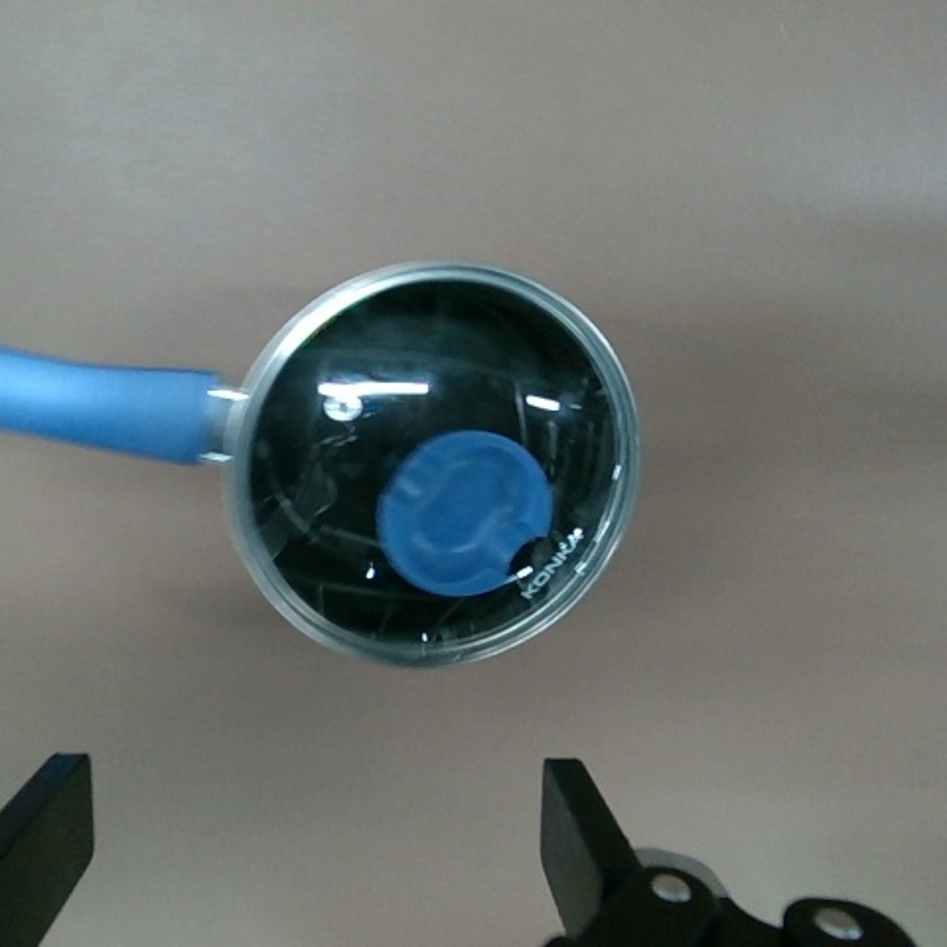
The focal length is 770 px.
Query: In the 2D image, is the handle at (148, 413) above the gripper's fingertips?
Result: Yes.
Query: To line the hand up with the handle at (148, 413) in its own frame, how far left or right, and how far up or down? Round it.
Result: It's 7 centimeters to the left and 8 centimeters up.
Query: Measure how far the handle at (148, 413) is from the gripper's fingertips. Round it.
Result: I estimate 18 centimeters.
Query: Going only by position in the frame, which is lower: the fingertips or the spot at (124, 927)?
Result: In the frame, the spot at (124, 927) appears lower than the fingertips.
